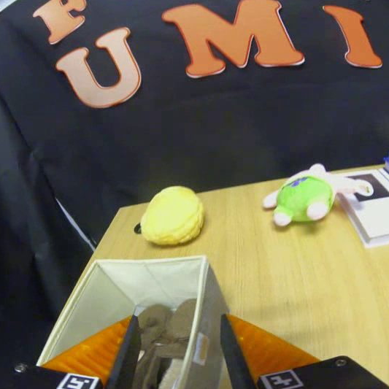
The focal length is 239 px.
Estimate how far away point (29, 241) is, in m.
0.811
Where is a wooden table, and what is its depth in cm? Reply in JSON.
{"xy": [348, 297], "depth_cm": 32.1}
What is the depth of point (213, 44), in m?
0.493
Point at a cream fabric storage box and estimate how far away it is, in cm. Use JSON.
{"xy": [114, 297], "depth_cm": 37.2}
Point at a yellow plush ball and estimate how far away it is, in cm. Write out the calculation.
Location: (174, 216)
Edge pixels: (141, 216), (204, 216)
Size in the image = 204 − 141 = 63 px
Physical size ≈ 14.7 cm
Distance from the camera = focal length × physical size ÷ size in the image = 239 × 14.7 ÷ 63 = 55.8 cm
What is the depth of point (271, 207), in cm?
59.1
